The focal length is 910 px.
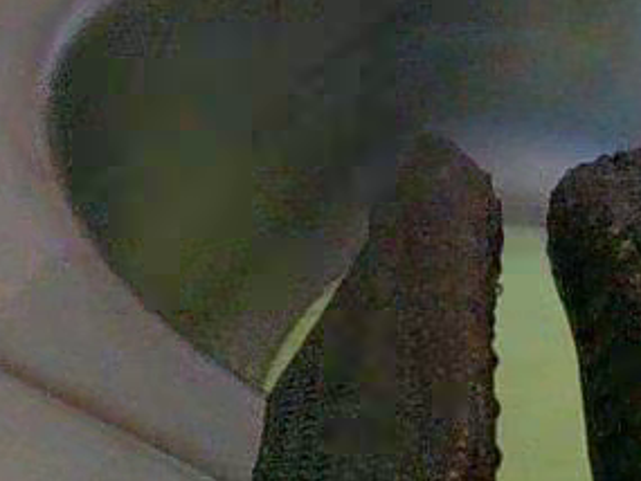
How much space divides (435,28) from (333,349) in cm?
30.7

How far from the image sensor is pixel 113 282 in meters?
0.127

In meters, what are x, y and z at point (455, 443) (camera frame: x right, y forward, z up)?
(0.009, 0.063, -0.014)

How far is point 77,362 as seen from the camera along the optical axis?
4.49 inches

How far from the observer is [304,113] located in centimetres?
30.5

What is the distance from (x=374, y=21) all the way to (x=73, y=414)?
0.250m

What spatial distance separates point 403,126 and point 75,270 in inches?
10.24

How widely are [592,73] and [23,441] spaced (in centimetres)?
34.6

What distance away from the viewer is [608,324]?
0.252 ft

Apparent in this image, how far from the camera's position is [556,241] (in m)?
0.096

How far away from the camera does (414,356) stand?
0.069m

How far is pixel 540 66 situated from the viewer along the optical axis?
15.55 inches

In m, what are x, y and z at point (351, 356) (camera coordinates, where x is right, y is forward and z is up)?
(0.003, 0.072, -0.009)

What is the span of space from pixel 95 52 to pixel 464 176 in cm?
12.4

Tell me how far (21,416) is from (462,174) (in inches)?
2.16

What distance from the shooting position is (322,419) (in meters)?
0.069

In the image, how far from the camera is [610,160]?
0.095 metres

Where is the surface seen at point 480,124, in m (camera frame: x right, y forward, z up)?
(0.072, 0.400, 0.053)
